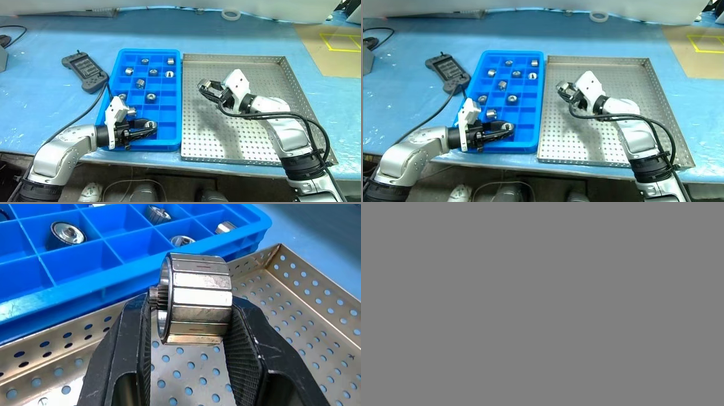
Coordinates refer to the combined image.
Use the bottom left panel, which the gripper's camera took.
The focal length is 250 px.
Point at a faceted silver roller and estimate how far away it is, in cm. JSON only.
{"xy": [197, 297], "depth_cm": 8.6}
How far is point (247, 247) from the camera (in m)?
0.27
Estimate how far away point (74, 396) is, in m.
0.16
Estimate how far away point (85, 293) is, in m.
0.15
